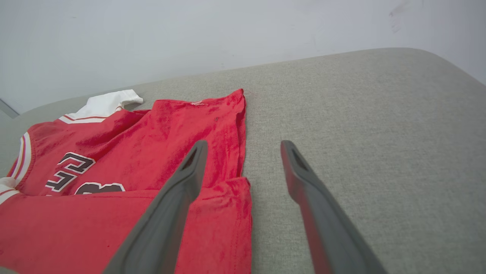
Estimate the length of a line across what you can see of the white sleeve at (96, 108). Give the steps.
Physical size ≈ 14.1 cm
Opposite edges: (66, 122), (134, 91)
Apparent size = √((134 − 66)² + (122 − 91)²) = 75 px
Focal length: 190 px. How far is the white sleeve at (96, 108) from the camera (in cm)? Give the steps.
Depth = focal length × physical size / apparent size = 190 × 14.1 / 75 = 35.7 cm
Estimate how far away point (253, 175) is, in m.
0.199
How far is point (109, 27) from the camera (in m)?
0.505
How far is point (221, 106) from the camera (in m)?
0.285
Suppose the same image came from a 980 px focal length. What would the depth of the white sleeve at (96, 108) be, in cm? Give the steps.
Depth = focal length × physical size / apparent size = 980 × 14.1 / 75 = 184.2 cm
